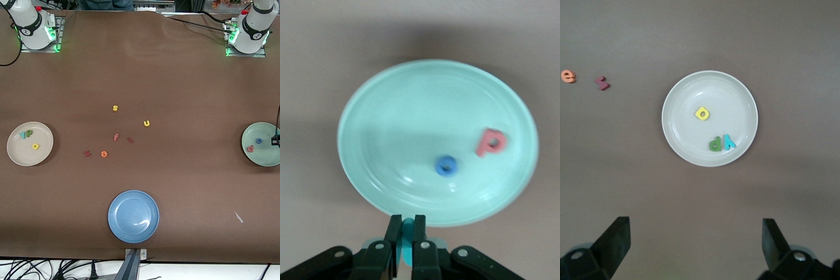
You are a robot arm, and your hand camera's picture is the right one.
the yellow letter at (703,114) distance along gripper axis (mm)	330
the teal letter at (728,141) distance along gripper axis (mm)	328
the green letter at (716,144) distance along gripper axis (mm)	331
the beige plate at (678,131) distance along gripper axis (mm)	333
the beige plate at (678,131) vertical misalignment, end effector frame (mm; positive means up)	43
